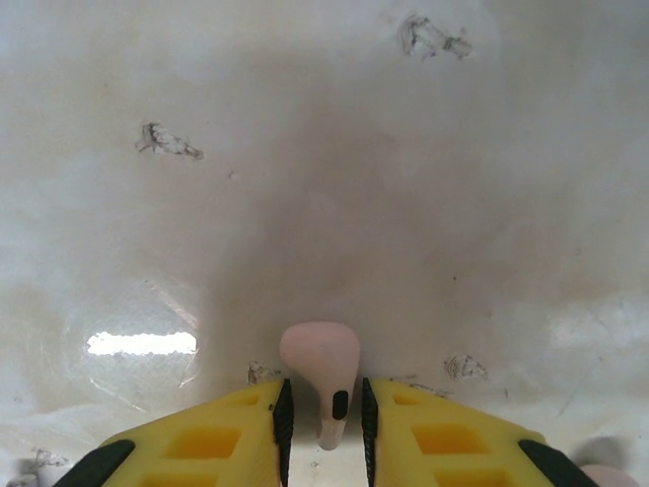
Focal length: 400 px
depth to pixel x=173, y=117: 3.0 inches
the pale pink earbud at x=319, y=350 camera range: 3.4 inches
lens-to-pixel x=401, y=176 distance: 3.2 inches
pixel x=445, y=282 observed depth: 3.4 inches
